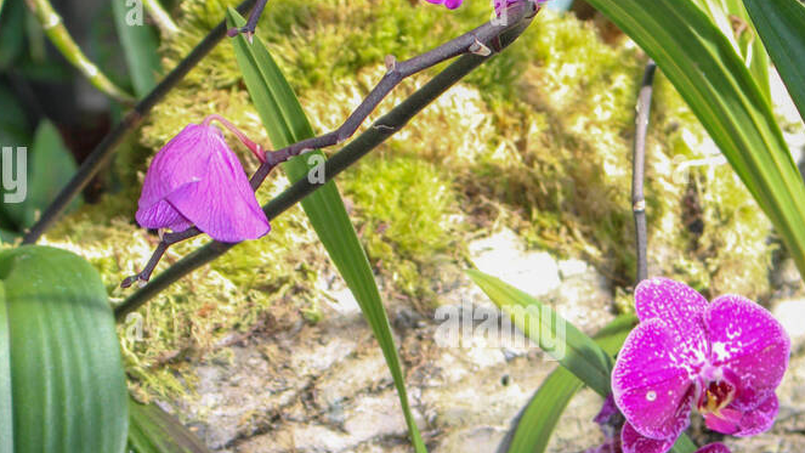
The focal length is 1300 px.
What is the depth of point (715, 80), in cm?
53.9
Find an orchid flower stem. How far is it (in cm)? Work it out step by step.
Location: (347, 151)
Edge pixels: (118, 316), (533, 9)
Size in the image = sqrt((533 - 118)^2 + (316 - 9)^2) = 516 px
Real size ≈ 17.9 cm
Depth = focal length * real size / size in the image = 1300 * 17.9 / 516 = 45.1 cm
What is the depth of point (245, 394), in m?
0.622
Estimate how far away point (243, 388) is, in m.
0.623
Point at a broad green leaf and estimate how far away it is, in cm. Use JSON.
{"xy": [358, 279], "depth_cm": 52.8}
